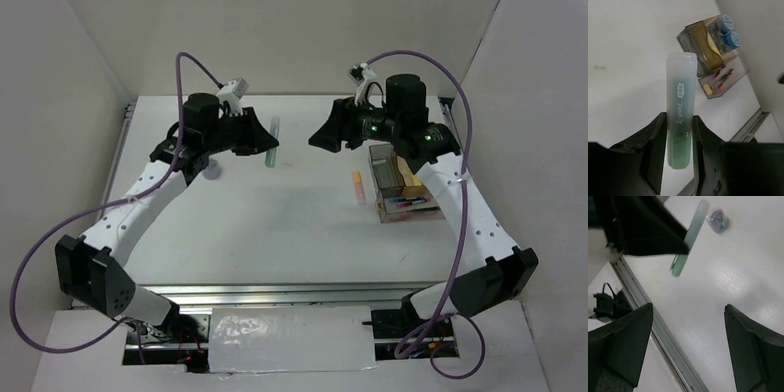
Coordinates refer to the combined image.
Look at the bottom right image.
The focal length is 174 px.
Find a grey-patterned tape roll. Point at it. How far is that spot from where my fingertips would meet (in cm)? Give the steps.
Where the fingertips would meet: pixel (688, 307), depth ≈ 14.9 cm
Grey-patterned tape roll: pixel (717, 219), depth ≈ 53.0 cm
Ahead = object depth - fingertip depth = 53.0 - 14.9 = 38.1 cm
Right of the fingertips ≈ 7.4 cm
Down from the fingertips ≈ -21.7 cm
Total distance = sqrt(ahead^2 + right^2 + down^2) = sqrt(38.1^2 + 7.4^2 + (-21.7)^2) = 44.5 cm
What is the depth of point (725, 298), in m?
0.492
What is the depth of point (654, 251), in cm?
22.9
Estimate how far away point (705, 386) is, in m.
0.456
